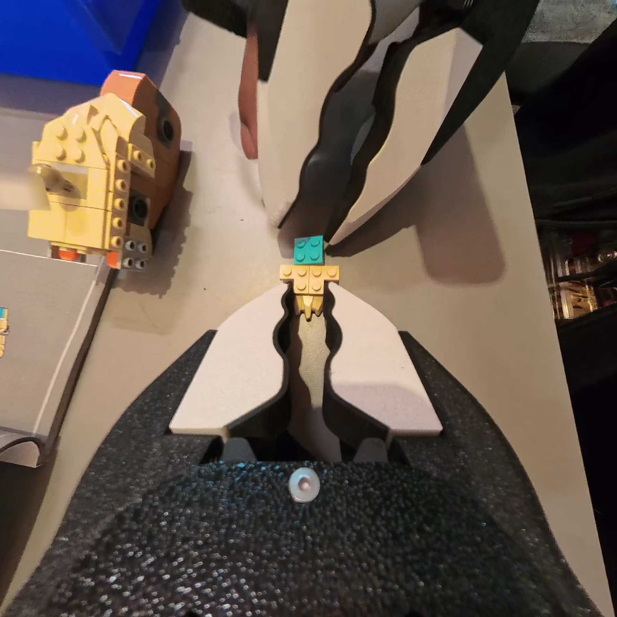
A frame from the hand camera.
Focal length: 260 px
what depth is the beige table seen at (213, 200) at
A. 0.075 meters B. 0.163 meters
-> B.
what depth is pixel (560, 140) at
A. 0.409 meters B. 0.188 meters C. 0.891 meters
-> B.
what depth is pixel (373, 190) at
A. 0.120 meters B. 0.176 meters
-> A.
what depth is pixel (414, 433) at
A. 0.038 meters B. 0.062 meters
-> B.
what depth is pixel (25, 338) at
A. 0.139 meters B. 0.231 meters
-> A.
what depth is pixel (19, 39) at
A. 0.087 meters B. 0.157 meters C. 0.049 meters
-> B.
